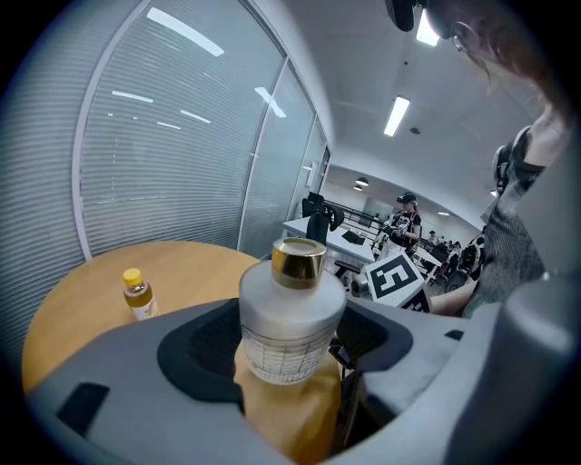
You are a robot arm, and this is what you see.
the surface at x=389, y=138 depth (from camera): 2738 mm
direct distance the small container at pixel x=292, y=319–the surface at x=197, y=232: 1007 mm
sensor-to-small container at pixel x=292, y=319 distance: 56 mm
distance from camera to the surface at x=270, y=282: 68 mm
